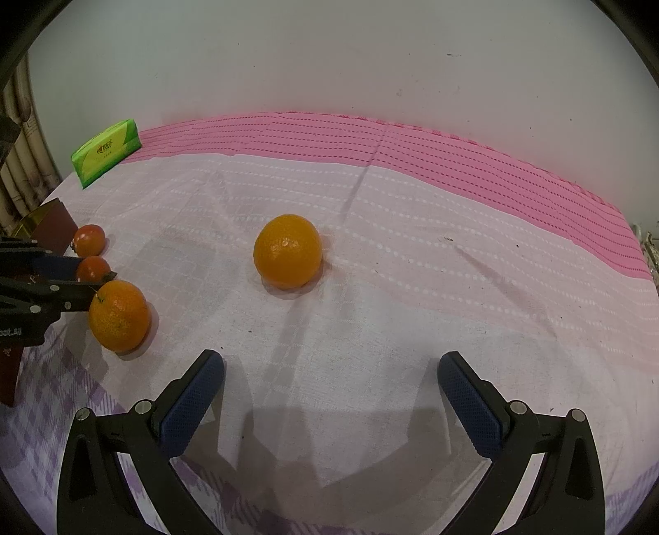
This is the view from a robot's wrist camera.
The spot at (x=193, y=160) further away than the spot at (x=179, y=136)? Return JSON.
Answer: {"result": false}
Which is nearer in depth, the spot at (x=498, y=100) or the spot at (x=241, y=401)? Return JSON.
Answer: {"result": "spot at (x=241, y=401)"}
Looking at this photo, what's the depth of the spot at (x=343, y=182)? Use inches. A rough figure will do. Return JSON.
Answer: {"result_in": 8}
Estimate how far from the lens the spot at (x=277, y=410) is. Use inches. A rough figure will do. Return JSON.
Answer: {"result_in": 4}
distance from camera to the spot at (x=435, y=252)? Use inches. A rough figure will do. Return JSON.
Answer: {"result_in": 6}
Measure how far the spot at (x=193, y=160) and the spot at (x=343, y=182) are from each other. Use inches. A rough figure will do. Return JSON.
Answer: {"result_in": 7}
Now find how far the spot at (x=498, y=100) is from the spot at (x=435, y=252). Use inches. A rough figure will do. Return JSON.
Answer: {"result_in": 11}
